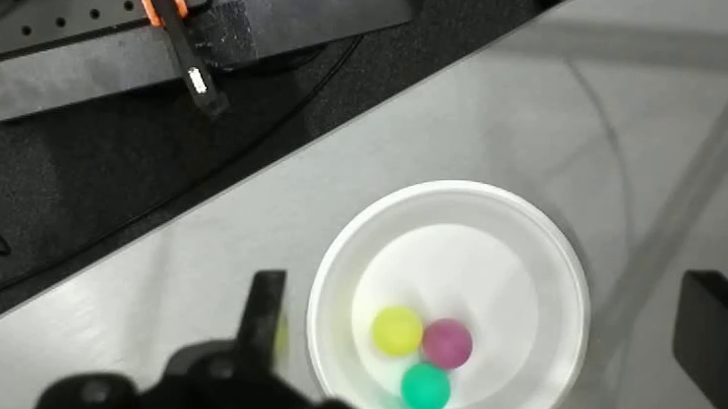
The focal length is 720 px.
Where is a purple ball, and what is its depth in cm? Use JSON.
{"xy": [448, 338], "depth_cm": 55.7}
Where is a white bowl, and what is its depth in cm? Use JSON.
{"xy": [452, 250], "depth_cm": 58.0}
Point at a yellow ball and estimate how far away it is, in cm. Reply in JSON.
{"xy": [395, 325], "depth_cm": 55.4}
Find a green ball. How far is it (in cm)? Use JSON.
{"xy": [426, 384], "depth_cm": 55.6}
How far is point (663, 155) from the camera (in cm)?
59.3
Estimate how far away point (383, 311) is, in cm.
57.5
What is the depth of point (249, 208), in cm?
56.9
